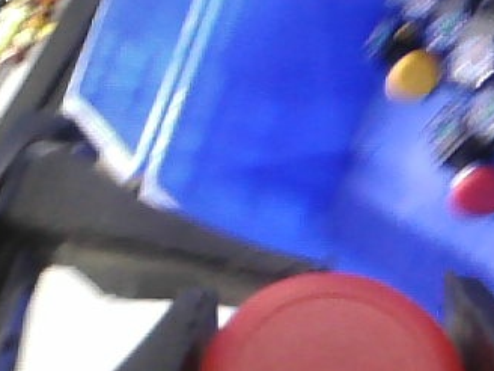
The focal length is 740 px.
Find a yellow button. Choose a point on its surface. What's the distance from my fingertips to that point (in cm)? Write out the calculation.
Where the fingertips would meet: pixel (330, 338), depth ~ 11.7 cm
Yellow button: pixel (416, 74), depth ~ 55.0 cm
Forward = object depth - fingertip depth = 55.0 - 11.7 = 43.3 cm
Right of the fingertips ~ 6.6 cm
Down from the fingertips ~ -7.9 cm
Total distance = sqrt(forward**2 + right**2 + down**2) = sqrt(43.3**2 + 6.6**2 + (-7.9)**2) = 44.5 cm
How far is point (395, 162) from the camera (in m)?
0.572
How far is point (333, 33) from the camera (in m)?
0.609
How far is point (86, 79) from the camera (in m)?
0.978
